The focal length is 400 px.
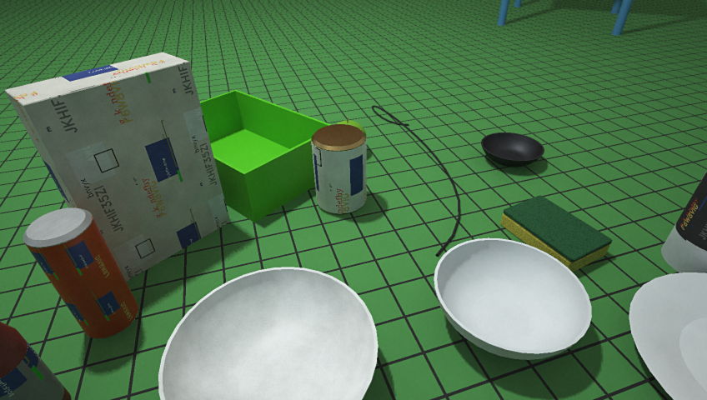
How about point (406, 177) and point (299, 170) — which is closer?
point (299, 170)

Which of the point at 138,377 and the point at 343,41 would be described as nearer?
the point at 138,377

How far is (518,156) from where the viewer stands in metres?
0.69

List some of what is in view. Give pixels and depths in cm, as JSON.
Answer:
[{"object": "bin", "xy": [255, 142], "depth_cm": 75.1}, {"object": "sponge", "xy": [555, 232], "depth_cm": 49.2}, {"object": "can", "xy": [82, 271], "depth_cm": 35.7}]

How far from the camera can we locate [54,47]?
134.1 cm

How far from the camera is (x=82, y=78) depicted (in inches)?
15.30

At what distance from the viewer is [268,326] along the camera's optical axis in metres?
0.41

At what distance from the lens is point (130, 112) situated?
404 mm

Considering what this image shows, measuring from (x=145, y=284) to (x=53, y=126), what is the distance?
0.659 feet

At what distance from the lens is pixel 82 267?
13.96 inches

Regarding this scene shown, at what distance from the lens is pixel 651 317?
40.1 centimetres

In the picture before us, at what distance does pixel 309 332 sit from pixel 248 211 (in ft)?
0.72

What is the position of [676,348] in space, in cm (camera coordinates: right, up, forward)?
(31.0, -14.3, 38.2)

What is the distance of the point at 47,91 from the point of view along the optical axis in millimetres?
362

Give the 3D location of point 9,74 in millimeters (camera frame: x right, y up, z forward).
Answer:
(-966, 353, 1117)

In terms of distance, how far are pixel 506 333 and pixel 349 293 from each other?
0.539 feet

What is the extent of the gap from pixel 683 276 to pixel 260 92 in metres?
0.87

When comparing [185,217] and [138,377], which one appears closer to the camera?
[138,377]
